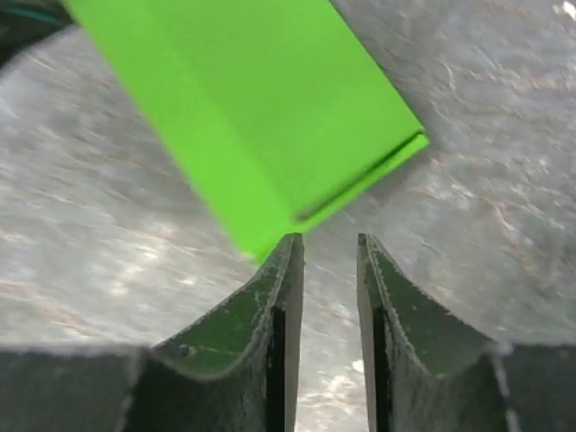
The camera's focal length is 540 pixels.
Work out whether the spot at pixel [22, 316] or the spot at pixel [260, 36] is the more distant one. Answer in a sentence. Between the spot at pixel [260, 36] and the spot at pixel [22, 316], the one that lies farther from the camera is the spot at pixel [22, 316].
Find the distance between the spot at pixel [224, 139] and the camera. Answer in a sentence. The estimated depth of the spot at pixel [224, 139] from the camera is 20 cm.
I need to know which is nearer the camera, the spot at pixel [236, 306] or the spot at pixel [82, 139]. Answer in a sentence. Of the spot at pixel [236, 306] and the spot at pixel [82, 139], the shallower in depth is the spot at pixel [236, 306].
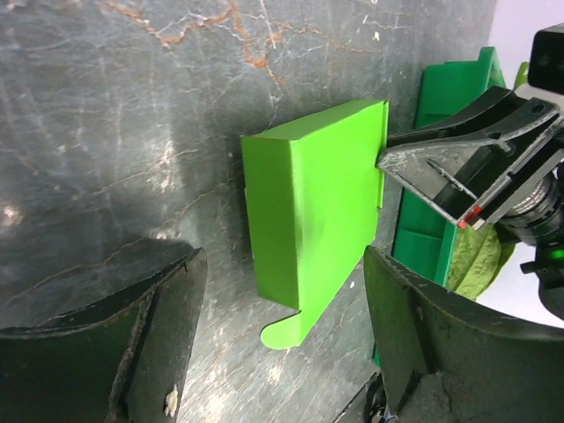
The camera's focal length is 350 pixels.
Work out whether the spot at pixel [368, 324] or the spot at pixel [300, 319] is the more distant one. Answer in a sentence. Between the spot at pixel [300, 319] and the spot at pixel [368, 324], the one that lies farther from the camera is the spot at pixel [368, 324].
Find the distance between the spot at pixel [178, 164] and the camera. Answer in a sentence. The estimated depth of the spot at pixel [178, 164] from the camera is 13 cm.
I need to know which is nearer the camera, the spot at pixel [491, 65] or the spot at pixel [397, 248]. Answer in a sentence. Of the spot at pixel [491, 65] and the spot at pixel [397, 248], the shallower in depth is the spot at pixel [491, 65].
